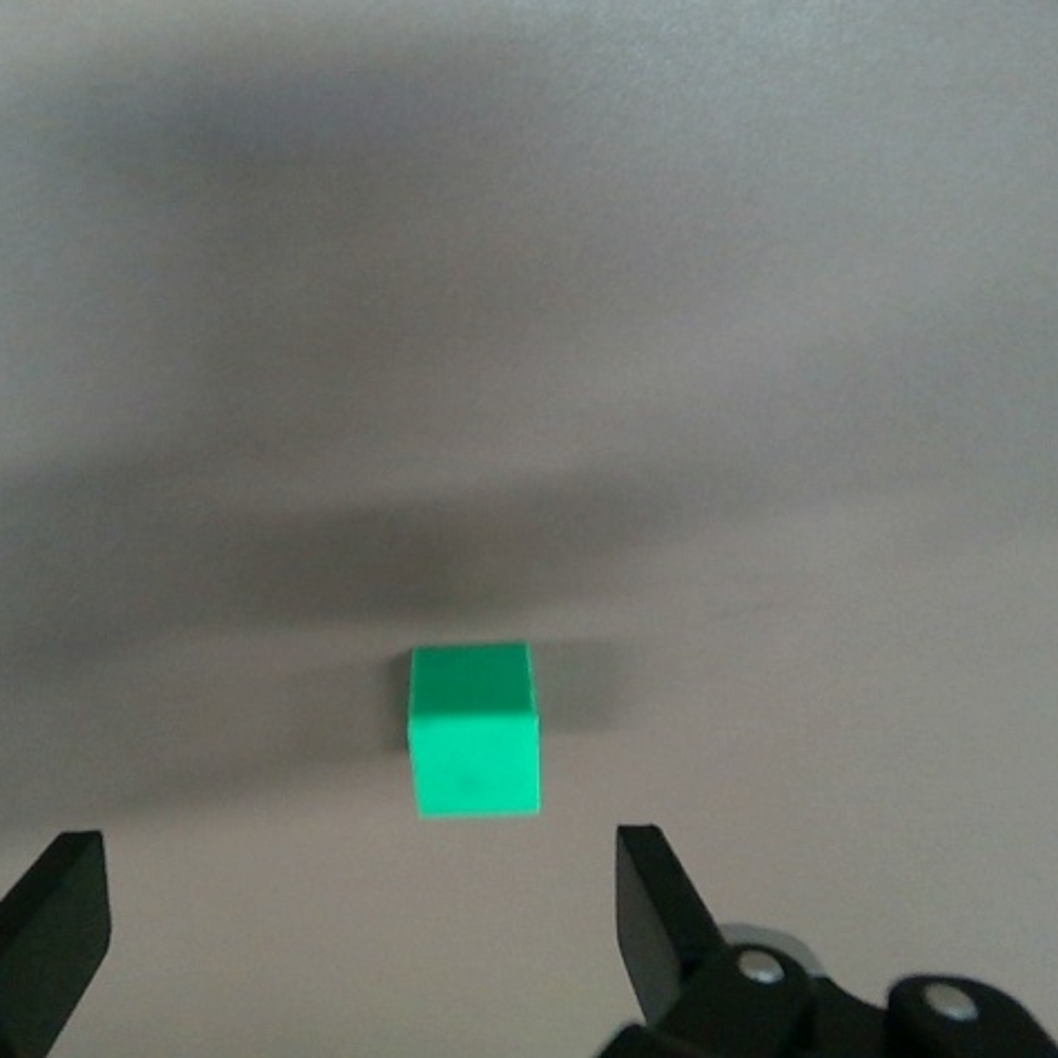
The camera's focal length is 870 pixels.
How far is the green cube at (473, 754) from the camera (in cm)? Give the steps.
True size ≈ 4.7 cm
Edges: (470, 647), (476, 814)
Apparent size = sqrt((476 - 470)^2 + (814 - 647)^2) = 167 px
Distance = focal length * true size / apparent size = 870 * 4.7 / 167 = 24.5 cm
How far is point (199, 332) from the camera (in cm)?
21.5
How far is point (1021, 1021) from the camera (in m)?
0.093
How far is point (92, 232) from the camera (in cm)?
20.4
